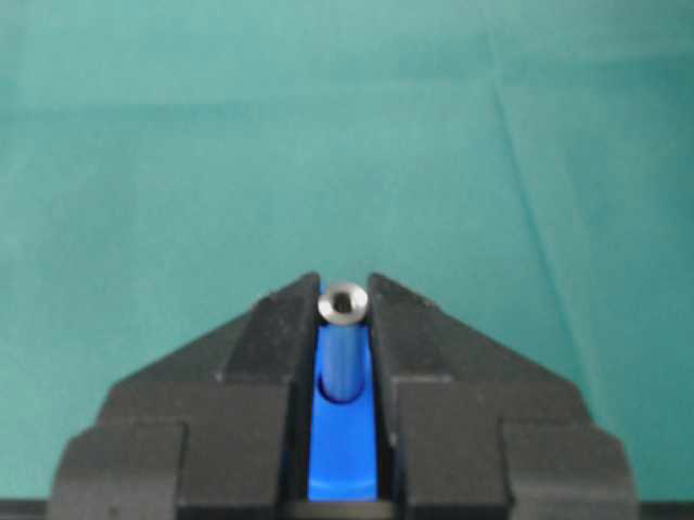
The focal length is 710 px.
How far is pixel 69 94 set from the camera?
310 mm

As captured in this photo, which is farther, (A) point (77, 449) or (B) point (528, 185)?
(B) point (528, 185)

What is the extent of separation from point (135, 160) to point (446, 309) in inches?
5.59

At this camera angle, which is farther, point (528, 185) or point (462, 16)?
point (462, 16)

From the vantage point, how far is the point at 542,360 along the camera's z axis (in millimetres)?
251

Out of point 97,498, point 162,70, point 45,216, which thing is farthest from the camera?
point 162,70

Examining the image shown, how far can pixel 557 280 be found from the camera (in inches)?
10.53

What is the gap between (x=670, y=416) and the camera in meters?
0.241

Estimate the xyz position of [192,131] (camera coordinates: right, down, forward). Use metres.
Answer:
(-0.064, -0.059, 0.301)

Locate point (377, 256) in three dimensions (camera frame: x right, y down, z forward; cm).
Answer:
(1.4, -0.5, 27.2)

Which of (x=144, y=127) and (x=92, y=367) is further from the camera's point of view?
(x=144, y=127)

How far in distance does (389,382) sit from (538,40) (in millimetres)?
273

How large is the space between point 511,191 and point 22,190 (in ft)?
0.651

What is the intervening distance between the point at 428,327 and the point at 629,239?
189 mm

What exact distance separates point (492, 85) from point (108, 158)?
170mm

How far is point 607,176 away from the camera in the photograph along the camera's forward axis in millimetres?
292

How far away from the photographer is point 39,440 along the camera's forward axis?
23.5 cm

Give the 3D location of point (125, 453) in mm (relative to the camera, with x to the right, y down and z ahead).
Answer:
(-25, 21, 80)

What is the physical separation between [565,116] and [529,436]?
252mm

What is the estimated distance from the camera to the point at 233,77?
31.7cm

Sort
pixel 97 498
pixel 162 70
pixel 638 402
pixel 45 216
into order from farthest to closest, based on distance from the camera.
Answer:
pixel 162 70
pixel 45 216
pixel 638 402
pixel 97 498

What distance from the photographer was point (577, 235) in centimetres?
27.7

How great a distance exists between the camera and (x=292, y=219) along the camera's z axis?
0.280 metres
